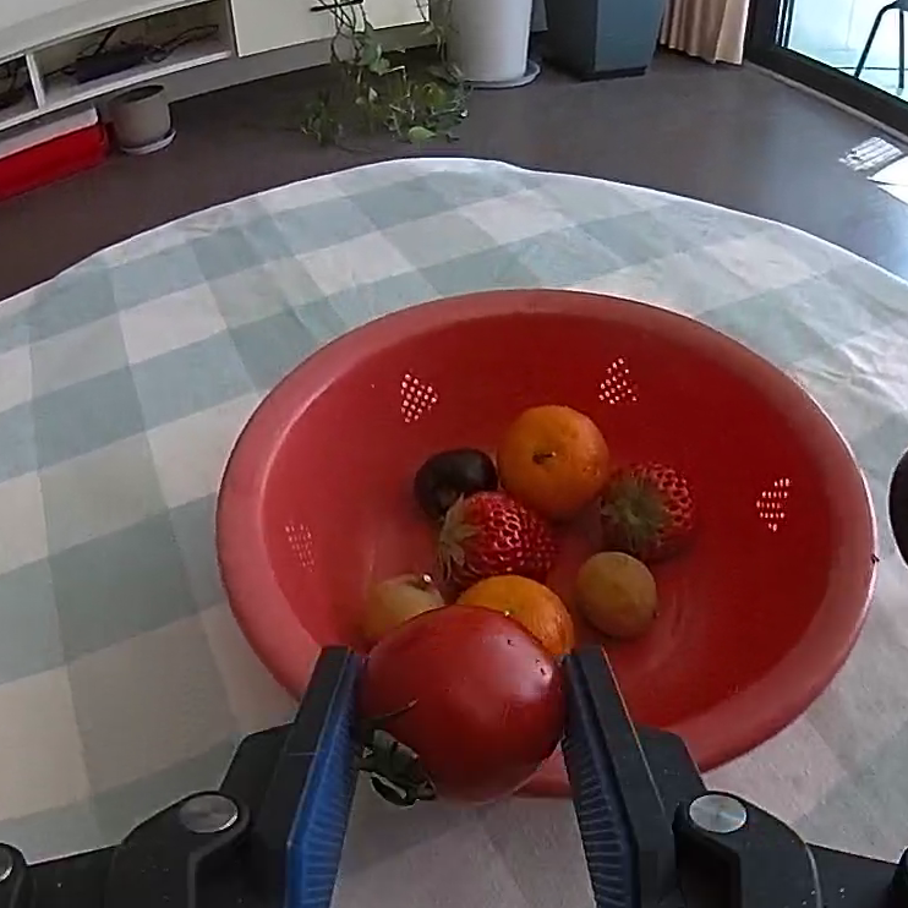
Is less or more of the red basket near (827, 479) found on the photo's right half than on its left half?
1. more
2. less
1.
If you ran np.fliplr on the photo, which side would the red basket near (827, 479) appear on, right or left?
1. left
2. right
1.
